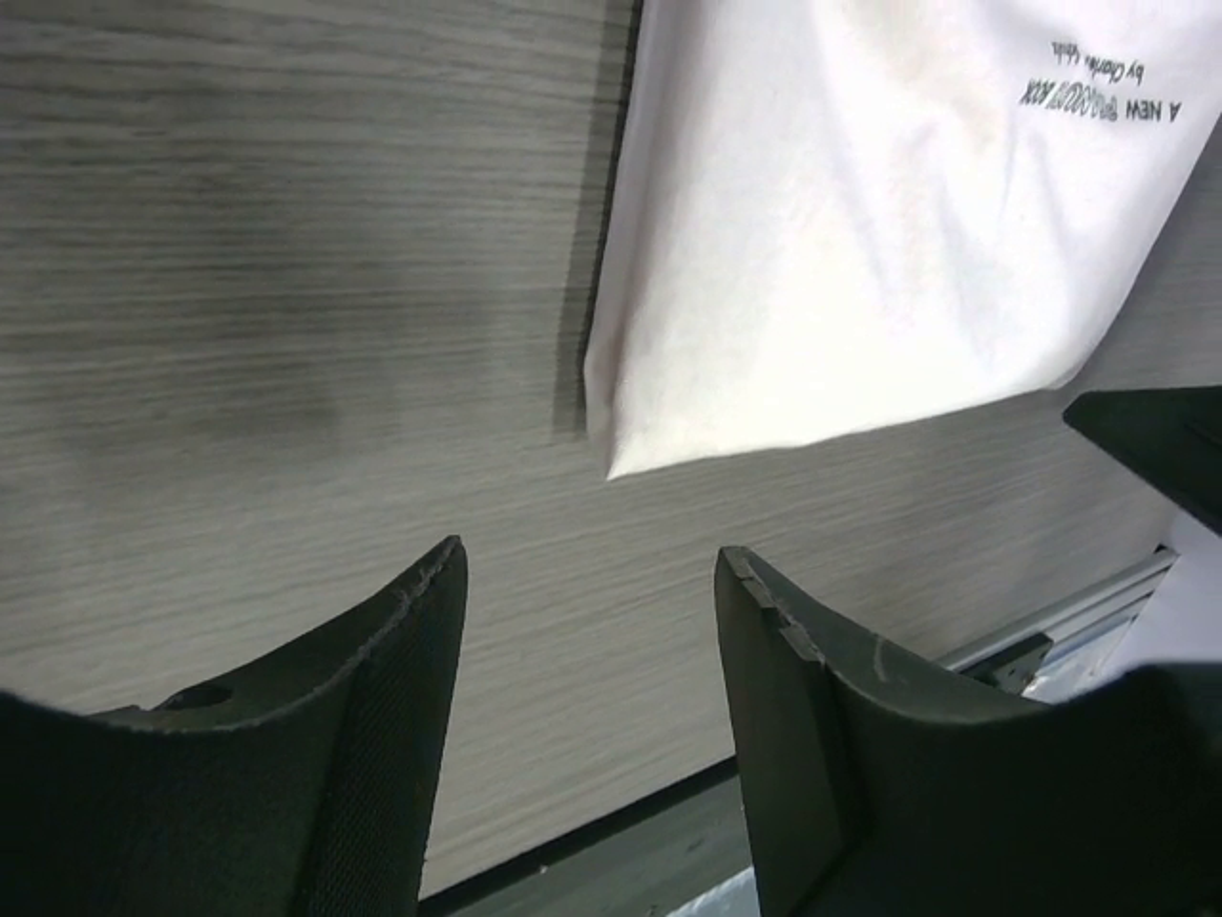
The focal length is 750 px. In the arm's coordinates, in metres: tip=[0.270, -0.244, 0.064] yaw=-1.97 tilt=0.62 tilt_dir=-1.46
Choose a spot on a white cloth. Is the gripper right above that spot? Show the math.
White cloth: pixel (888, 211)
Where the gripper would land: (487, 439)
Offset right in the image ≈ 0.100 m
Offset up in the image ≈ 0.049 m
Image right, in the arm's axes = (cos(yaw), sin(yaw)) = (cos(-1.97), sin(-1.97)) = (-0.389, -0.921)
Image up, in the arm's axes = (-sin(yaw), cos(yaw)) = (0.921, -0.389)
Move = offset right × image right + offset up × image up = 0.100 × (-0.389, -0.921) + 0.049 × (0.921, -0.389) = (0.006, -0.111) m
Target = tip + move = (0.270, -0.244) + (0.006, -0.111) = (0.276, -0.355) m
Length of the move = √(0.006² + (-0.111)²) = 0.111 m
Lined up (within 0.02 m)? 0.111 ≥ 0.02, so no
